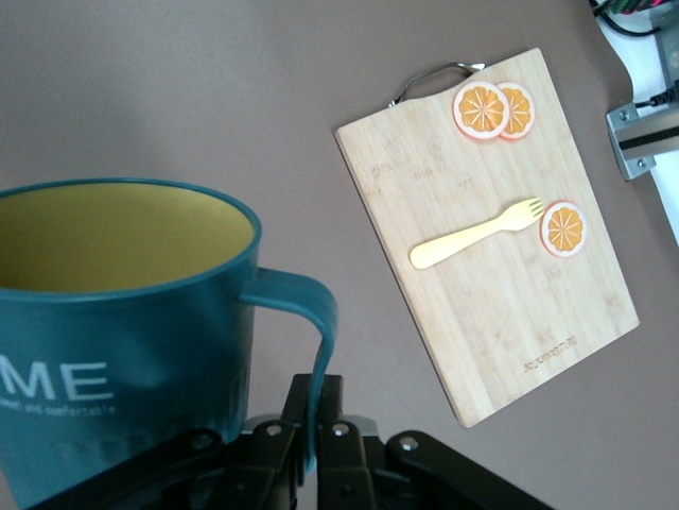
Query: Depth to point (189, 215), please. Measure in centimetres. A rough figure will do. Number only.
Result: 14
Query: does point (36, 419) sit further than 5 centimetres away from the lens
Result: Yep
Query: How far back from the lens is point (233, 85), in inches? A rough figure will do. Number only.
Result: 15
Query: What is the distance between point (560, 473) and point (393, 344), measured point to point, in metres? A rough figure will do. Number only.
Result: 0.26
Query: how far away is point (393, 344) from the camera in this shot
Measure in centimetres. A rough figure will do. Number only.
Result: 42
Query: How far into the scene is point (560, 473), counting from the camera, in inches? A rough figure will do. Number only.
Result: 18
